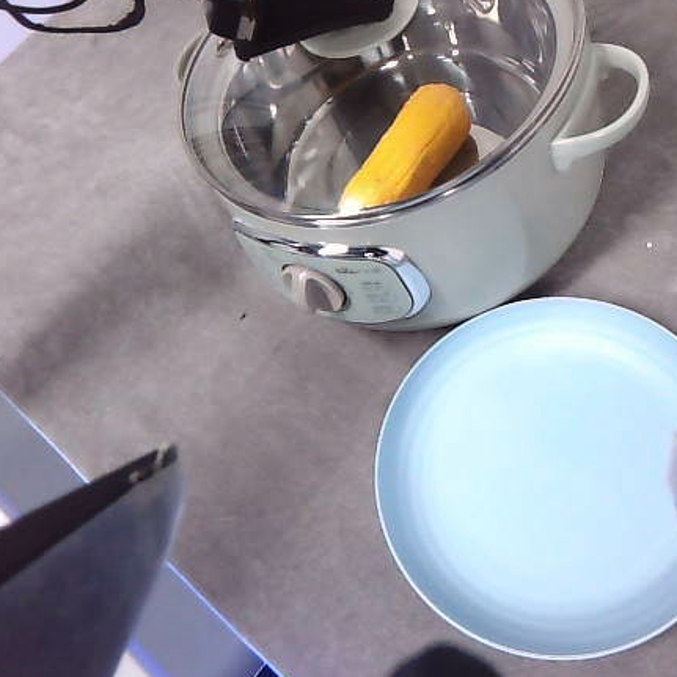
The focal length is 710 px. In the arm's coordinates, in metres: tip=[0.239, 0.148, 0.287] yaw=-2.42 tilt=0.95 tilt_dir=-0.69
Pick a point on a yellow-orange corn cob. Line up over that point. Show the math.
Yellow-orange corn cob: at (407, 146)
Where the gripper would land: (543, 659)
Error right in the picture ≈ -0.055 m
Error up in the picture ≈ 0.278 m
Picture right, in the arm's axes = (cos(yaw), sin(yaw)) = (cos(-2.42), sin(-2.42)) = (-0.751, -0.661)
Picture up, in the arm's axes = (-sin(yaw), cos(yaw)) = (0.661, -0.751)
Move = error right · picture right + error up · picture up = -0.055 · (-0.751, -0.661) + 0.278 · (0.661, -0.751) = (0.225, -0.172) m
Target = tip + move = (0.239, 0.148) + (0.225, -0.172) = (0.464, -0.024) m
Length of the move = √(0.225² + (-0.172)²) = 0.283 m
Already lined up (within 0.02 m)? 0.283 ≥ 0.02, so no
